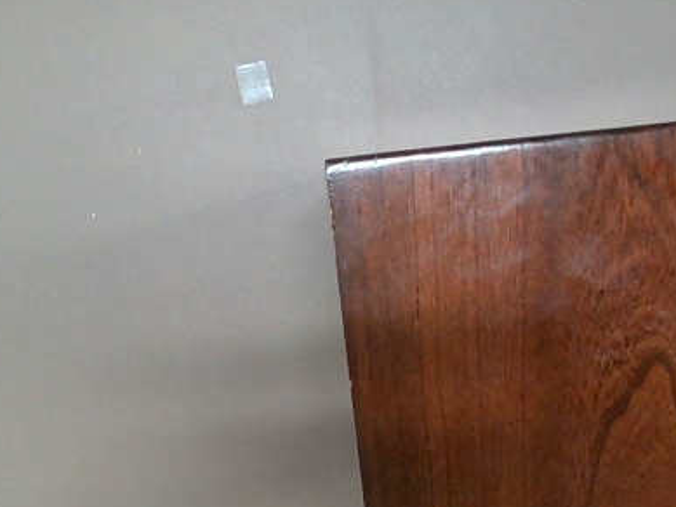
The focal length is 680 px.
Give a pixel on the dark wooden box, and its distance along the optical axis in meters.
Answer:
(595, 400), 0.337 meters

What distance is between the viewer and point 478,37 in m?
0.526

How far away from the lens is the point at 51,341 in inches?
21.91

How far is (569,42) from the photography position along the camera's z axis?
0.524 m

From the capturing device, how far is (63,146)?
1.778ft

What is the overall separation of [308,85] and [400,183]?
9.01 inches

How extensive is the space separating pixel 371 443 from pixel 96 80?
1.197ft

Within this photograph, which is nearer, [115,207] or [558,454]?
[558,454]

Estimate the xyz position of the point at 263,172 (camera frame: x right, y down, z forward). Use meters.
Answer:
(-0.059, -0.063, 0.539)

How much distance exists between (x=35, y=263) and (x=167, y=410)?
0.161 m

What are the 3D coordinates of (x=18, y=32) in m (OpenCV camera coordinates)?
(-0.246, -0.170, 0.535)

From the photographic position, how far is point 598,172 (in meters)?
0.328

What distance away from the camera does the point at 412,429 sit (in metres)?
0.342

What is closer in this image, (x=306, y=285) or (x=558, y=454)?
(x=558, y=454)

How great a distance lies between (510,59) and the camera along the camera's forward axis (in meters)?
0.526

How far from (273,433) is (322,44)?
0.315 meters

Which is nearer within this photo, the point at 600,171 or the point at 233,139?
the point at 600,171

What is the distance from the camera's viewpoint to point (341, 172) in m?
0.331
